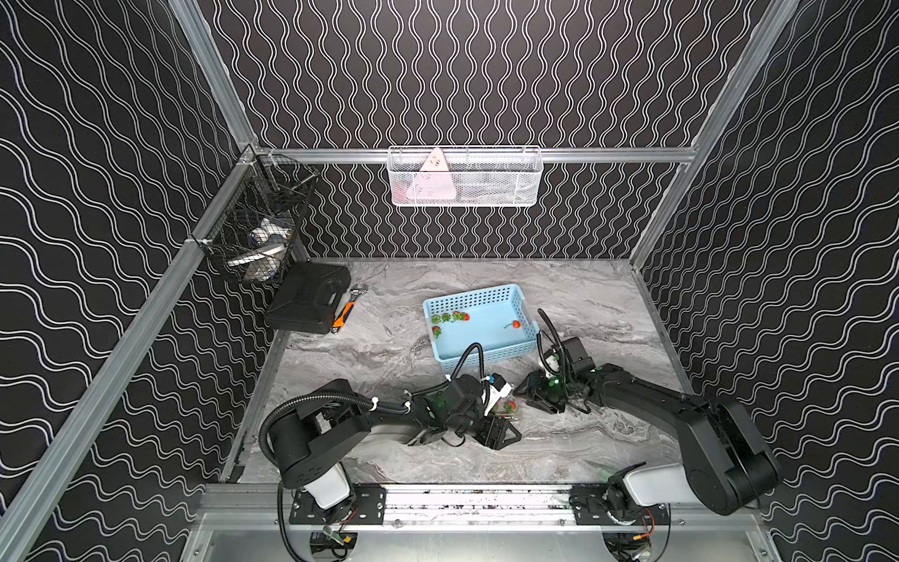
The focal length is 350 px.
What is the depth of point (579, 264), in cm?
122.0
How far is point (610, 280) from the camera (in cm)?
117.0
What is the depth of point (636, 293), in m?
1.13
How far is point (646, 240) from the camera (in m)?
1.17
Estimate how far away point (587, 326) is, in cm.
105.4
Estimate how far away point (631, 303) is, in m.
1.11
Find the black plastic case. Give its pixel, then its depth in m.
(307, 297), 1.051 m
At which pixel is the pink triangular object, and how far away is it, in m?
(434, 181), 0.875 m
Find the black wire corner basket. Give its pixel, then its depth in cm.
(260, 209), 102.0 cm
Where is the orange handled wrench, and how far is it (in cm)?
(357, 290), 112.5 cm
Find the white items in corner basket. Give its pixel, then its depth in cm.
(269, 240), 88.2 cm
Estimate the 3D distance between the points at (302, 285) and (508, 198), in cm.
66.1
